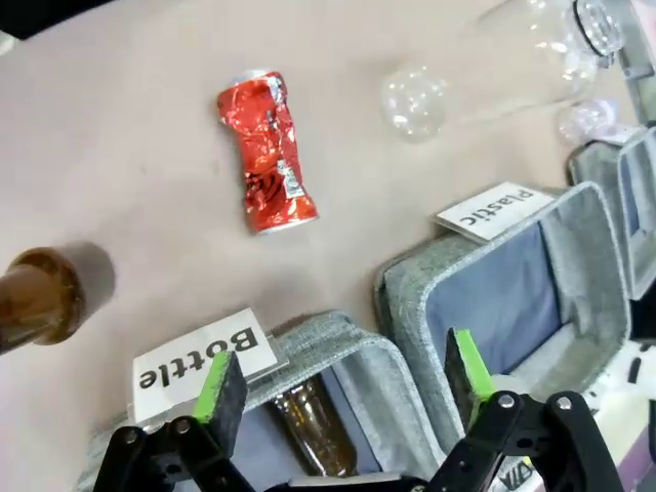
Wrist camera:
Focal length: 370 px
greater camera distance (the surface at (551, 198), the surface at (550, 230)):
The surface at (550, 230)
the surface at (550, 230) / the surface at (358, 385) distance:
0.312 m
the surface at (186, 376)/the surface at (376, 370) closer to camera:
The surface at (186, 376)
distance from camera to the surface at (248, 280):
0.305 m
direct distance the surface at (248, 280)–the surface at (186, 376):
0.098 m
